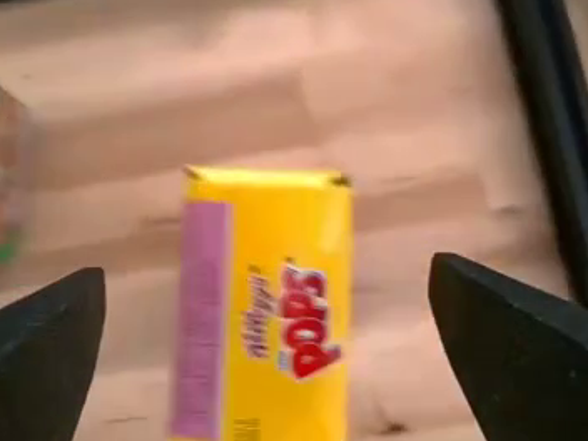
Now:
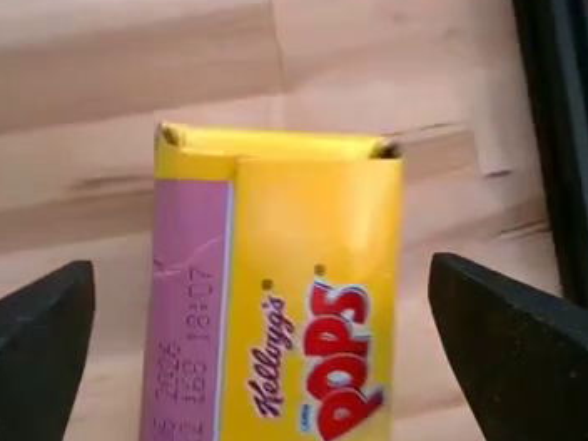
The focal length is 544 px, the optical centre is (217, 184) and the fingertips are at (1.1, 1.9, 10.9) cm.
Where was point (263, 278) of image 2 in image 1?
[249, 264]
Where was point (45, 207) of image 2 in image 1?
[121, 241]
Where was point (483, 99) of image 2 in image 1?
[489, 147]
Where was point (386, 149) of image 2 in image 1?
[341, 178]
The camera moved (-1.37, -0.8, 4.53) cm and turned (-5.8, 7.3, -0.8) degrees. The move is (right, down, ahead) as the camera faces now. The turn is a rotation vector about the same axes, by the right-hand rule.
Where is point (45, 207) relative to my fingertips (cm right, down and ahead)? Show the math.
In image 1: (121, 241)
Lens distortion: small
Corrected for the turn = (121, 241) rotated by (5.8, -7.3, 0.8) degrees = (48, 185)
Shift in y = 185 − 207 = -22 px
Pixels from centre = 185 − 184 = 1 px
Depth = (focal length × move down − pixels from centre × move ahead) / shift = (544 × (-0.8) − 1 × 4.53) / (-22) = (-435.2 − 4.53) / (-22) = -439.73 / (-22) = 20.0 cm
Right of the camera = (x − centre x) × depth / focal length = (45 − 217) × 20.0 / 544 = -6.3 cm
Down from the camera = (y − centre y) × depth / focal length = (207 − 184) × 20.0 / 544 = 0.8 cm
From the fingertips = (right, down, depth) − fingertips = (-6.3, 0.8, 20.0) − (1.1, 1.9, 10.9) = (-7.4, -1.1, 9.1) cm
Between the fingers? no
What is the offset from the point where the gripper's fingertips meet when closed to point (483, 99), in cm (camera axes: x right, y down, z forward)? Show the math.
In image 1: (489, 147)
Lens distortion: small
Corrected for the turn = (489, 147) rotated by (5.8, -7.3, 0.8) degrees = (410, 98)
Shift in x = 410 − 483 = -73 px
Pixels from centre = 410 − 217 = 193 px
Depth = (focal length × move right − pixels from centre × move ahead) / shift = (544 × (-1.37) − 193 × 4.53) / (-73) = (-745.28 − 874.29) / (-73) = -1619.57 / (-73) = 22.2 cm
Right of the camera = (x − centre x) × depth / focal length = (483 − 217) × 22.2 / 544 = 10.9 cm
Down from the camera = (y − centre y) × depth / focal length = (99 − 184) × 22.2 / 544 = -3.5 cm
From the fingertips = (right, down, depth) − fingertips = (10.9, -3.5, 22.2) − (1.1, 1.9, 10.9) = (9.8, -5.4, 11.3) cm
Between the fingers? no
